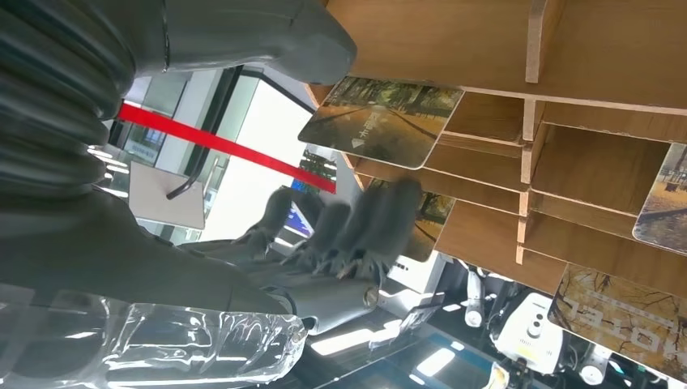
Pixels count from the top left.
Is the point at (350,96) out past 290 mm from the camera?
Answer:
no
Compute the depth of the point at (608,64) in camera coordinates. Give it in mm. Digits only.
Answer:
96
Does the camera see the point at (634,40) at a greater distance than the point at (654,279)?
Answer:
no
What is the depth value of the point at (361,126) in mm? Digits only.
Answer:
124
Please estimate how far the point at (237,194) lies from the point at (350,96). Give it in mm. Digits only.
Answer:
3173
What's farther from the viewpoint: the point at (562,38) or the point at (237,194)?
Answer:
point at (237,194)
